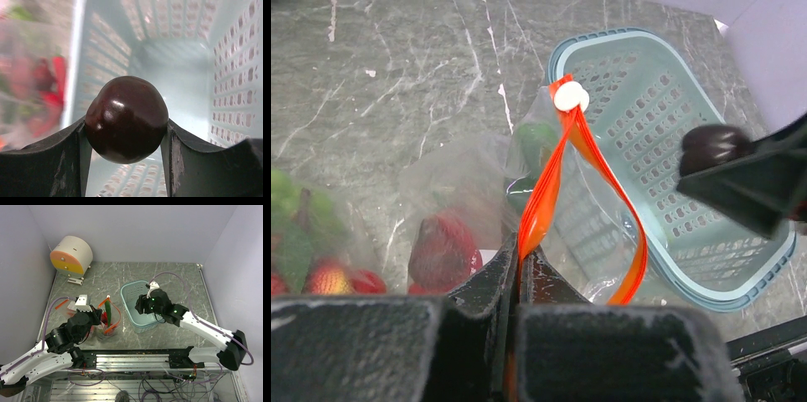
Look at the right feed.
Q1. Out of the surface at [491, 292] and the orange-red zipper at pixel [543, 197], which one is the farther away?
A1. orange-red zipper at pixel [543, 197]

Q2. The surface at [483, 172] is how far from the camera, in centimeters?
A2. 42.9

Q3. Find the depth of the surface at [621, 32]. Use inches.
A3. 14.0

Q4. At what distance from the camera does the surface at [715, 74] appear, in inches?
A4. 28.4

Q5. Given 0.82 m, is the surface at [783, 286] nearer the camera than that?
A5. Yes.

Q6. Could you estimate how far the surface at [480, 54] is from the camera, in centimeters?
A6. 50.4

